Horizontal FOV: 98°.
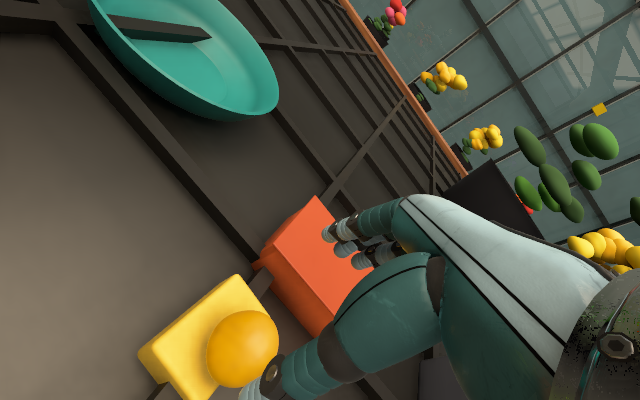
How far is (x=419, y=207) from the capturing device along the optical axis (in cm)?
10.3

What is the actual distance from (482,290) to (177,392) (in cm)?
19.3

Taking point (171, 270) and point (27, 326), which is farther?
point (171, 270)

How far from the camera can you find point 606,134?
66.6 centimetres

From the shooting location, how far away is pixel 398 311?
74 mm

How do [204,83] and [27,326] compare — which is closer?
[27,326]

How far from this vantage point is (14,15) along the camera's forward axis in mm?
210

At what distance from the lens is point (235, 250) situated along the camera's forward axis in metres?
0.276

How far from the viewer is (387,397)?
11.88 inches

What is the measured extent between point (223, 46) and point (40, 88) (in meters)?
0.244

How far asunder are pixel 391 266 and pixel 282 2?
2.955 feet

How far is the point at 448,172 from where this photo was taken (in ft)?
4.737

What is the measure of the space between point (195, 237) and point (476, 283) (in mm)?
240

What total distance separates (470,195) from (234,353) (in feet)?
2.808

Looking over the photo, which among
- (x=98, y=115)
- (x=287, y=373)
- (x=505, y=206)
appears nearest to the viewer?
(x=287, y=373)

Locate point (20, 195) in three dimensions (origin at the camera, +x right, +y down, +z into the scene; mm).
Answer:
(-191, -3, 178)

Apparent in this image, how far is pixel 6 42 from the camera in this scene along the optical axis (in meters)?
0.215

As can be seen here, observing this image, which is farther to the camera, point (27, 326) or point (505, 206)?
point (505, 206)

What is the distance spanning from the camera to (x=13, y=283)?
6.19 inches

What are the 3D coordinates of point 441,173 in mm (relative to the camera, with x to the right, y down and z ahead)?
(544, -119, 1244)

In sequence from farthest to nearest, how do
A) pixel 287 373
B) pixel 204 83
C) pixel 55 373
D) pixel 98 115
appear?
pixel 204 83 → pixel 98 115 → pixel 55 373 → pixel 287 373

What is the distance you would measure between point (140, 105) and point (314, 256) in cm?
21.4

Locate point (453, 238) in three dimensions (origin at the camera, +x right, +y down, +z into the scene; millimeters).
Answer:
(37, 11, 78)
